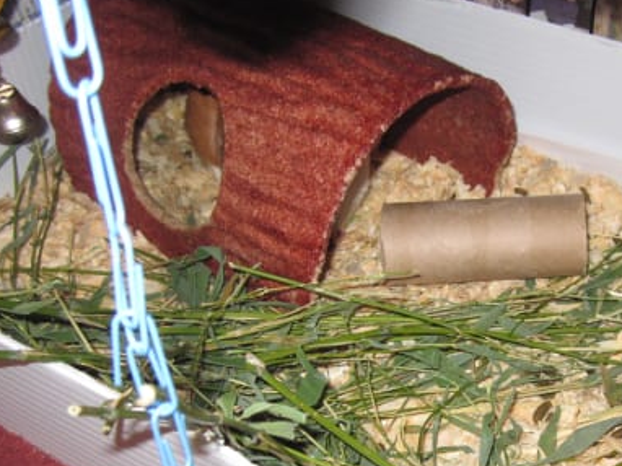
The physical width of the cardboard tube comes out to 3.9 centimetres.
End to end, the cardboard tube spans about 10.2 centimetres.
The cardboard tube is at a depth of 69.4 centimetres.
